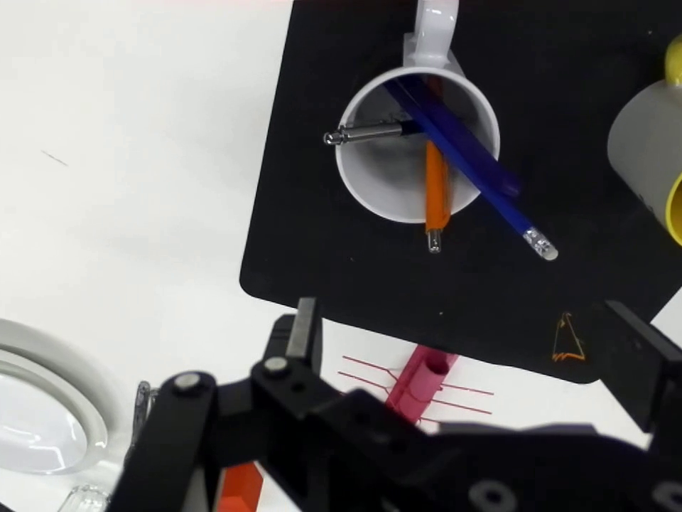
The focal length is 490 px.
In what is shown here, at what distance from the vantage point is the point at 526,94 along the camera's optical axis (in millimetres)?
336

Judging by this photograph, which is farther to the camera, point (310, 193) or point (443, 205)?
point (310, 193)

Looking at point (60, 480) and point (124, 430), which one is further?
point (60, 480)

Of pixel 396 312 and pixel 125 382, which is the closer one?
pixel 396 312

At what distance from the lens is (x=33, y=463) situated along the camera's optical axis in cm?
63.5

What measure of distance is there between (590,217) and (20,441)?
2.287 ft

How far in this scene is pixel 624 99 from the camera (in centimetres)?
33.1

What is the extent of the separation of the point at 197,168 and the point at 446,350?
28.6 centimetres

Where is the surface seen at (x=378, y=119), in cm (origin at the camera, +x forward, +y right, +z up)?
(34.6, 2.7, 9.7)

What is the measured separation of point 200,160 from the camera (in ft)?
1.288

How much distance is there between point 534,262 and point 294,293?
0.217 metres

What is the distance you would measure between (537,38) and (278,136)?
0.193 metres

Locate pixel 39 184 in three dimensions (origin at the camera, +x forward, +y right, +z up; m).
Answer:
(0.422, -0.255, 0.061)

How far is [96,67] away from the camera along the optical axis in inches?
14.14

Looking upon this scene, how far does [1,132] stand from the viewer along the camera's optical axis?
1.303 ft

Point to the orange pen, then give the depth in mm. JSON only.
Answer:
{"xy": [437, 186], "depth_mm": 278}

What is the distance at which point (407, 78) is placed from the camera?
0.961ft

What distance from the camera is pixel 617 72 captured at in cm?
32.1
